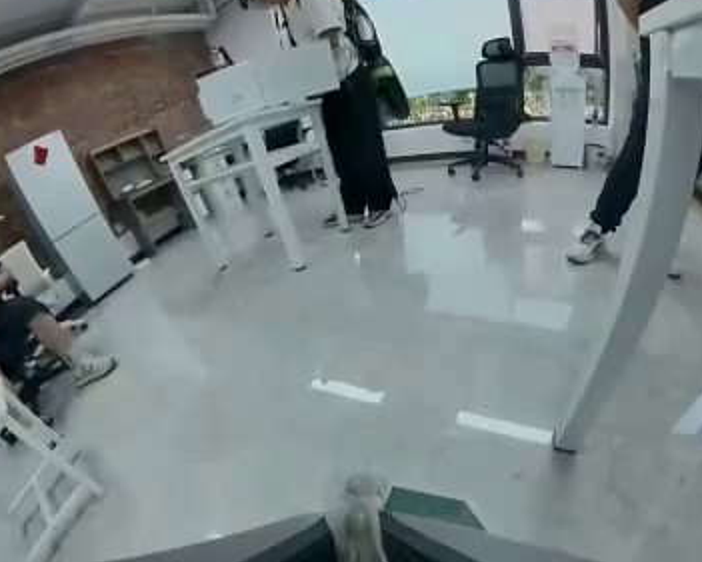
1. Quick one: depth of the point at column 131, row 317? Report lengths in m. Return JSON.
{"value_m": 1.79}
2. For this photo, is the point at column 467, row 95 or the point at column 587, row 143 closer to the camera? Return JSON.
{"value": "point at column 587, row 143"}
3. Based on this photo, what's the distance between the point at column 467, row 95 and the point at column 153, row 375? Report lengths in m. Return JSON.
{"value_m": 3.80}
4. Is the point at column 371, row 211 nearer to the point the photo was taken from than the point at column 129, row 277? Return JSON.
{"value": true}
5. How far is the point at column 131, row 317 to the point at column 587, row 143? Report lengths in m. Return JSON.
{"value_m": 4.11}
